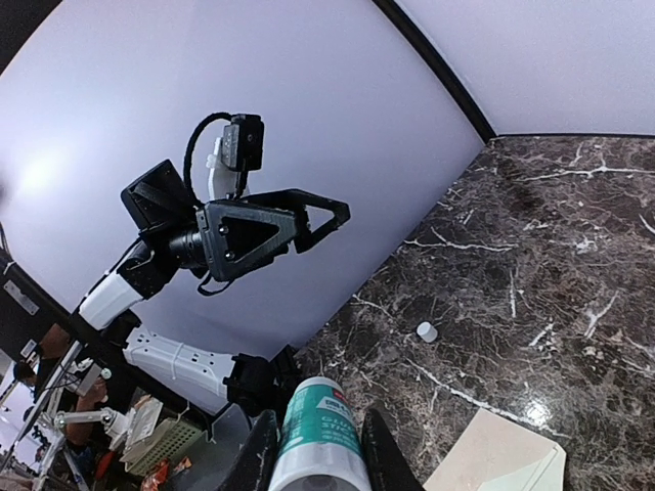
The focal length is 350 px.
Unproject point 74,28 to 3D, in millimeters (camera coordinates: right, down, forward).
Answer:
(-508, -454, 509)

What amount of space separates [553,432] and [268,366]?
432mm

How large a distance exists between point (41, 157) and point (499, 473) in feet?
2.990

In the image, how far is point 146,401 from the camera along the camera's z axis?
0.832 m

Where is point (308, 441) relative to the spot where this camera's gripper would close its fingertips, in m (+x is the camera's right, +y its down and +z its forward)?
(-0.002, -0.009, -0.024)

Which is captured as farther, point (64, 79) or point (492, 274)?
point (64, 79)

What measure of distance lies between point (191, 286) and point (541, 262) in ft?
2.086

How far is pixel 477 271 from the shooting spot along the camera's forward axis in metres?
0.518

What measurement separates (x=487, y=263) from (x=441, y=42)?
515mm

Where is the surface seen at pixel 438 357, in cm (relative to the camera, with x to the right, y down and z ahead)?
(17.0, 15.7, 45.9)

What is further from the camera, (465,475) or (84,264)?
(84,264)

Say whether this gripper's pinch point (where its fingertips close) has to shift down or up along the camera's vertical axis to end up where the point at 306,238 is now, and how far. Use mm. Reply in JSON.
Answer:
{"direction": "up", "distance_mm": 59}

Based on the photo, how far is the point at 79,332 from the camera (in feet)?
1.554

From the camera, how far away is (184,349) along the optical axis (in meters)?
0.545

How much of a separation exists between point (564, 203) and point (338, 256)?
0.467m

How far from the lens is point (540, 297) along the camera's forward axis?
0.392 m

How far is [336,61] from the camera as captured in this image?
677 mm

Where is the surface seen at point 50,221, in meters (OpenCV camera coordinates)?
(-0.563, -0.052, 0.591)

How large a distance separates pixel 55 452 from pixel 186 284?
125.40 inches

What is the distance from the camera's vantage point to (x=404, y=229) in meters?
0.786

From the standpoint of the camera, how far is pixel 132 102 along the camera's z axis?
1.928 feet

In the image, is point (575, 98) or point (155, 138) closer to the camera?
point (575, 98)

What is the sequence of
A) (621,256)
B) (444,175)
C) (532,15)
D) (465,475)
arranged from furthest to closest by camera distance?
(444,175), (532,15), (621,256), (465,475)

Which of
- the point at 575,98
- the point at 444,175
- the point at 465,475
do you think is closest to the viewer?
the point at 465,475

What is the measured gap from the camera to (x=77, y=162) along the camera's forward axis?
0.582 meters

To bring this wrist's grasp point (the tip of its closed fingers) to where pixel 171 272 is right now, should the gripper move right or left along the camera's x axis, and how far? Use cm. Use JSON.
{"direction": "left", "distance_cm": 17.1}

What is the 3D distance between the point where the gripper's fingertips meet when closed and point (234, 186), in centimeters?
27.8
